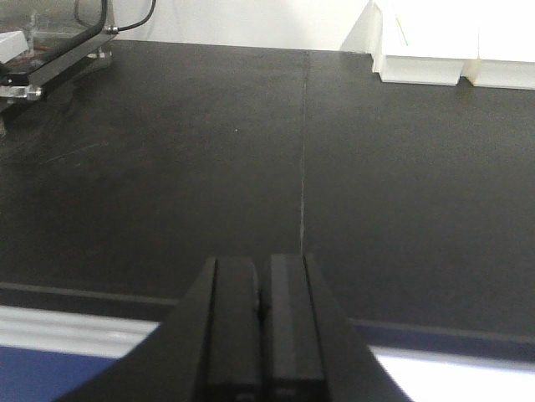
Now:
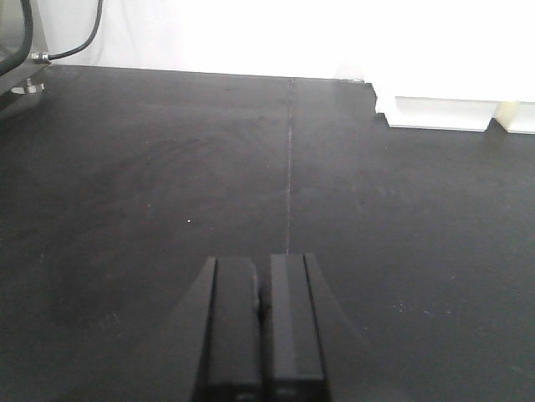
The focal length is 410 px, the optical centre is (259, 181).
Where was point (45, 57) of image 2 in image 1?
[115, 29]
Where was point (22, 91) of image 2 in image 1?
[96, 56]
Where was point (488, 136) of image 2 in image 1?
[459, 89]
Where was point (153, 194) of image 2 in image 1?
[206, 117]
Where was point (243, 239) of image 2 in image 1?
[271, 141]
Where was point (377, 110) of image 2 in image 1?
[373, 71]
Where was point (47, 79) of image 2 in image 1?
[113, 49]
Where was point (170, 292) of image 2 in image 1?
[226, 164]
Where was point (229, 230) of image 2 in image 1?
[261, 137]
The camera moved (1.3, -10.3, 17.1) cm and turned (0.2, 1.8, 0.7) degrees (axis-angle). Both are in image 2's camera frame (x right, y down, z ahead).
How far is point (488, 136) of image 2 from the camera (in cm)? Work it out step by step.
In image 1: (459, 89)
Lens distortion: small
Corrected for the turn = (459, 89) rotated by (-0.2, -1.8, -0.7) degrees = (442, 90)
Disparity in x = 442 - 488 = -46 px
Pixels from centre = 442 - 259 = 183 px
Depth = (focal length * move right - pixels from centre * move ahead) / disparity = (410 * 1.3 - 183 * 17.1) / (-46) = (533 - 3129.3) / (-46) = -2596.3 / (-46) = 56.4 cm
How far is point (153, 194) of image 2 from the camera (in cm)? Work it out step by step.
In image 1: (206, 117)
Lens distortion: small
Corrected for the turn = (206, 117) rotated by (-0.2, -1.8, -0.7) degrees = (192, 119)
Disparity in y = 119 - 194 = -75 px
Pixels from centre = 119 - 181 = -62 px
Depth = (focal length * move down - pixels from centre * move ahead) / disparity = (410 * (-10.3) - (-62) * 17.1) / (-75) = (-4223 - (-1060.2)) / (-75) = -3162.8 / (-75) = 42.2 cm
